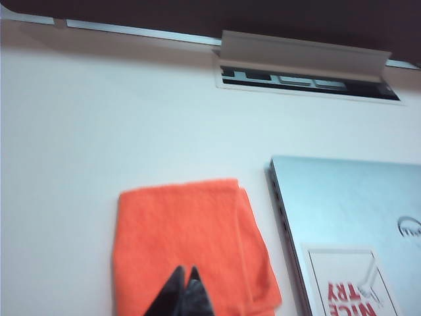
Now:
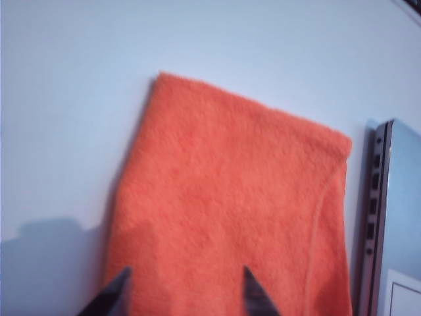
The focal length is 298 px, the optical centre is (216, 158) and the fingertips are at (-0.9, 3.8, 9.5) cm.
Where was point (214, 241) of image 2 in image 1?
[173, 264]
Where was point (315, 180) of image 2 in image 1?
[226, 209]
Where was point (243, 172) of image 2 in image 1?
[179, 223]
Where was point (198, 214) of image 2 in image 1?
[159, 253]
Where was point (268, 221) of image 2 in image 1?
[204, 243]
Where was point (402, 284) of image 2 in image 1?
[318, 249]
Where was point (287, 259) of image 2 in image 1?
[224, 261]
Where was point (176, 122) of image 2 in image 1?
[133, 212]
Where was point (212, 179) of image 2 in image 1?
[162, 233]
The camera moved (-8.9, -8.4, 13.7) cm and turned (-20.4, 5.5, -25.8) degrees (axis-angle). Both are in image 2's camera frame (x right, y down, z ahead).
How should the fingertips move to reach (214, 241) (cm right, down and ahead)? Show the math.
In image 1: (173, 264)
Lens distortion: small
With the camera's turn undone = (173, 264) rotated by (20.4, -5.5, 25.8) degrees = (129, 124)
Parallax in y = 124 − 241 = -117 px
Pixels from centre = 124 − 158 = -34 px
Depth = (focal length × move down − pixels from centre × move ahead) ÷ parallax = (298 × (-8.4) − (-34) × 13.7) ÷ (-117) = (-2503.2 − (-465.8)) ÷ (-117) = -2037.4 ÷ (-117) = 17.4 cm
Right of the camera = (x − centre x) × depth ÷ focal length = (214 − 216) × 17.4 ÷ 298 = -0.1 cm
Down from the camera = (y − centre y) × depth ÷ focal length = (241 − 158) × 17.4 ÷ 298 = 4.8 cm
Offset = (right, down, depth) − fingertips = (-0.1, 4.8, 17.4) − (-0.9, 3.8, 9.5) = (0.8, 1.0, 7.9) cm
Between the fingers? no
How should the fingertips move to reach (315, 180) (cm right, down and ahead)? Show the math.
In image 1: (226, 209)
Lens distortion: small
With the camera's turn undone = (226, 209) rotated by (20.4, -5.5, 25.8) degrees = (199, 98)
Parallax in x = 199 − 315 = -116 px
Pixels from centre = 199 − 216 = -17 px
Depth = (focal length × move right − pixels from centre × move ahead) ÷ parallax = (298 × (-8.9) − (-17) × 13.7) ÷ (-116) = (-2652.2 − (-232.9)) ÷ (-116) = -2419.3 ÷ (-116) = 20.9 cm
Right of the camera = (x − centre x) × depth ÷ focal length = (315 − 216) × 20.9 ÷ 298 = 6.9 cm
Down from the camera = (y − centre y) × depth ÷ focal length = (180 − 158) × 20.9 ÷ 298 = 1.5 cm
Offset = (right, down, depth) − fingertips = (6.9, 1.5, 20.9) − (-0.9, 3.8, 9.5) = (7.8, -2.3, 11.4) cm
Between the fingers? no
